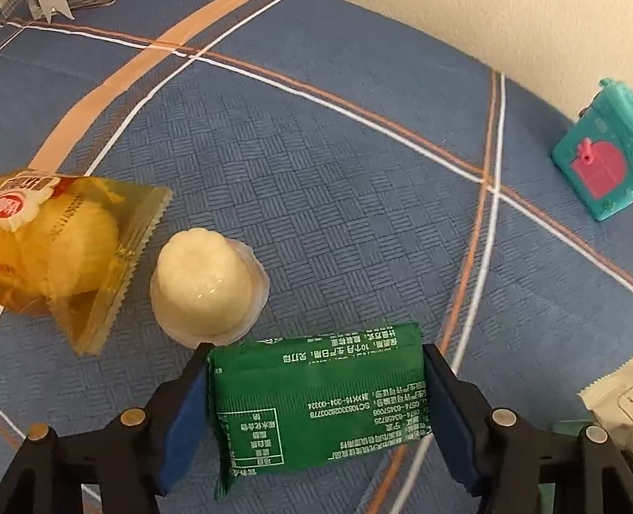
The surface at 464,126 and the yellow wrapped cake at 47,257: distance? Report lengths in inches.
9.1 in.

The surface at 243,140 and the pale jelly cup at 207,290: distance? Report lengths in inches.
3.6 in.

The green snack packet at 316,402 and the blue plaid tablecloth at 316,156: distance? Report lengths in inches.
4.6 in.

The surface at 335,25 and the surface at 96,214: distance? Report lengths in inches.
8.7 in.

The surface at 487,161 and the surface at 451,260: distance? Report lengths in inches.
3.1 in.

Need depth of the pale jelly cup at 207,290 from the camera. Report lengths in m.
0.102 m.

